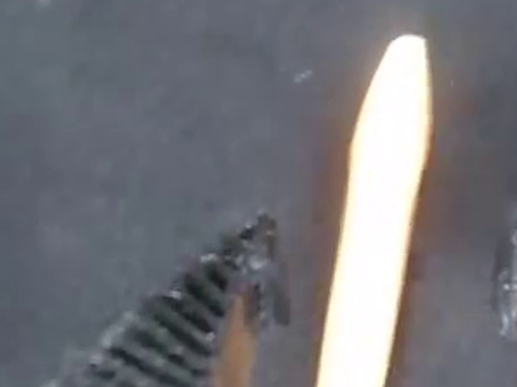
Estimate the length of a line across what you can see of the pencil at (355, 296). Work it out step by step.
Actual span ~ 1.2 cm
Edges: (330, 293), (401, 302)
Apparent span = sqrt((401 - 330)**2 + (302 - 293)**2) = 72 px
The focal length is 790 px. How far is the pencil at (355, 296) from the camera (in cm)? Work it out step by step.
Distance from the camera = focal length * actual span / apparent span = 790 * 1.2 / 72 = 13.2 cm
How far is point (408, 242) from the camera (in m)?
0.142
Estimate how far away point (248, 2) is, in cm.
12.7
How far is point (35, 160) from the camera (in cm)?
13.5
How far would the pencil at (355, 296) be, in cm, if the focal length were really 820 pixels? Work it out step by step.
Distance from the camera = focal length * actual span / apparent span = 820 * 1.2 / 72 = 13.7 cm
